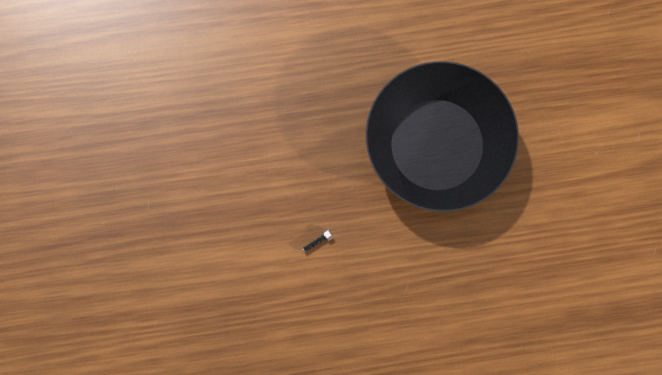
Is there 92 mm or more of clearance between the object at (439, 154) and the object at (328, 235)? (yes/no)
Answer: no
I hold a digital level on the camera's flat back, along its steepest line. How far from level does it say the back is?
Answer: 9 degrees
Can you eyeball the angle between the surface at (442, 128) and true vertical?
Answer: 90 degrees
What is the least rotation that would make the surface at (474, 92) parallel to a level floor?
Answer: 58 degrees
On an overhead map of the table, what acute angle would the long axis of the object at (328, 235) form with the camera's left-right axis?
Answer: 33 degrees
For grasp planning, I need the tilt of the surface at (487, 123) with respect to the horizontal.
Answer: 54 degrees
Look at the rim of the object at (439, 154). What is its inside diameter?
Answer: 88 mm
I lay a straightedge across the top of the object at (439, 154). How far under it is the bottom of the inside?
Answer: 28 mm
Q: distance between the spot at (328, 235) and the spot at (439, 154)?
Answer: 85 mm
